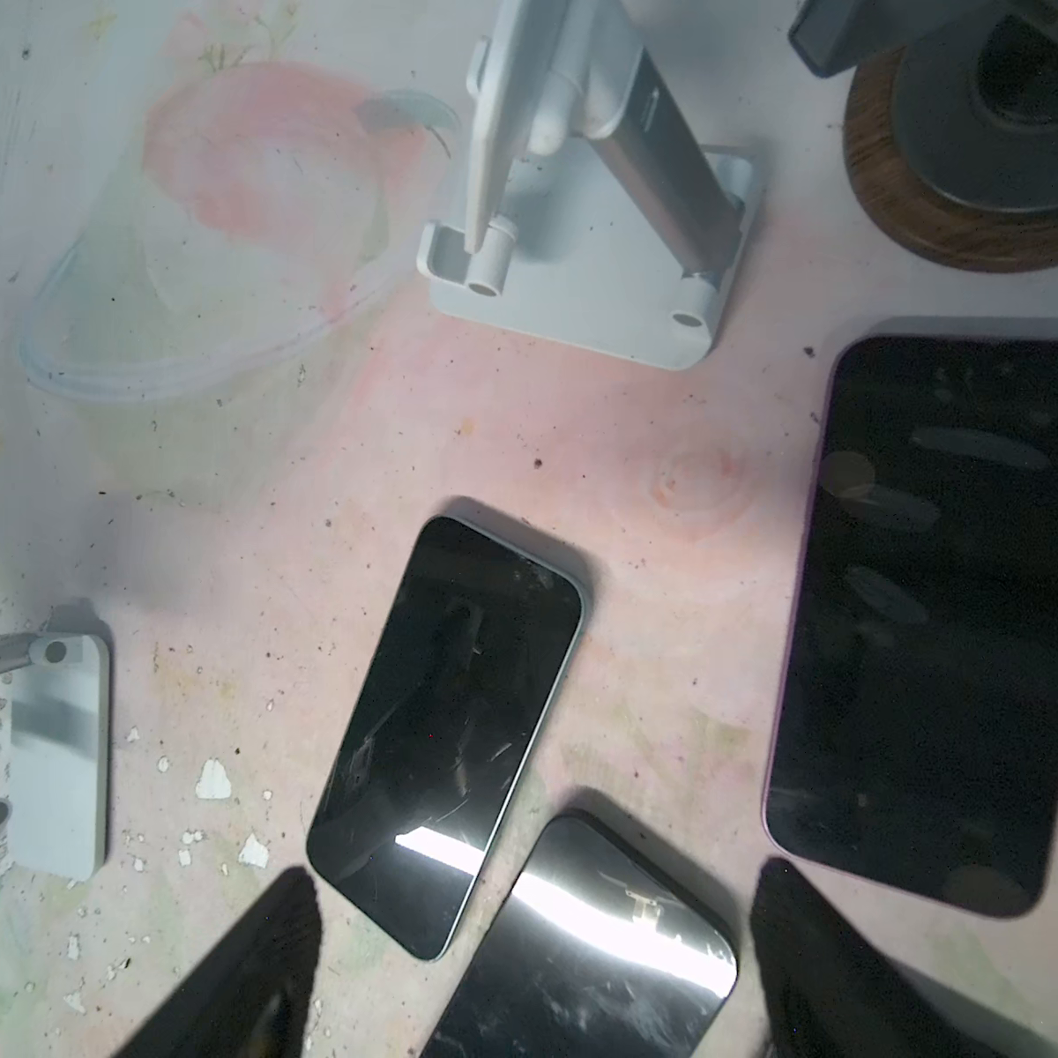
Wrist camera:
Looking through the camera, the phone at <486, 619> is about 217 mm away.
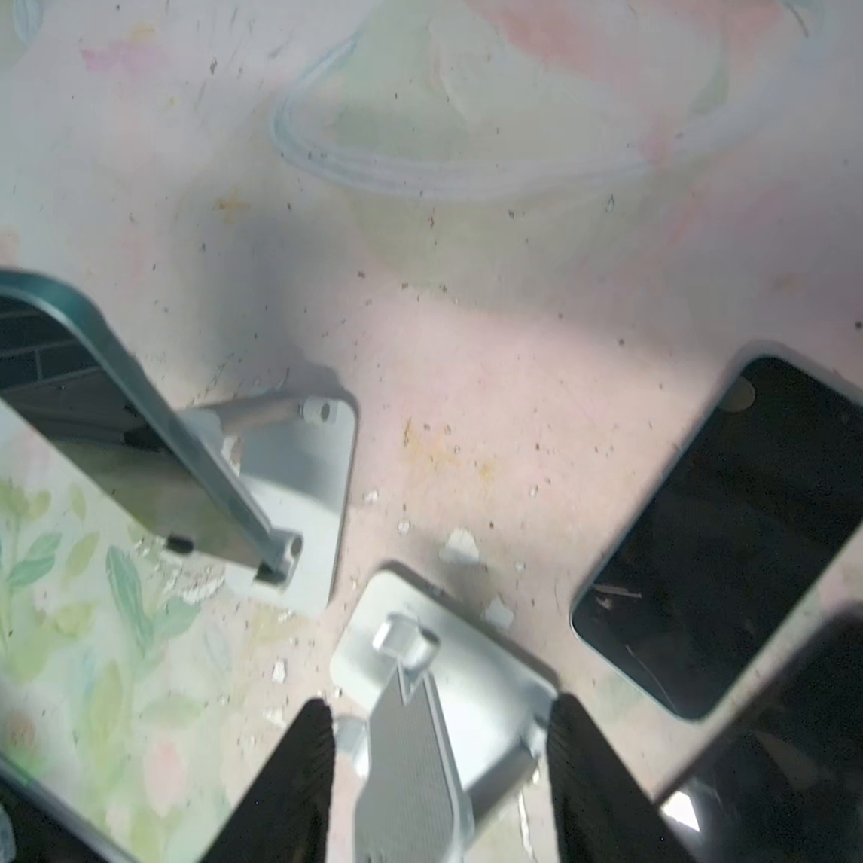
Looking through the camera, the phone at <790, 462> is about 216 mm away.
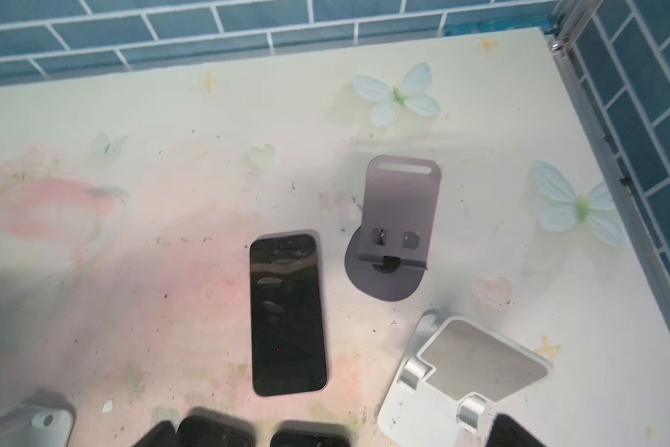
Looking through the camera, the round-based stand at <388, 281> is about 331 mm away.
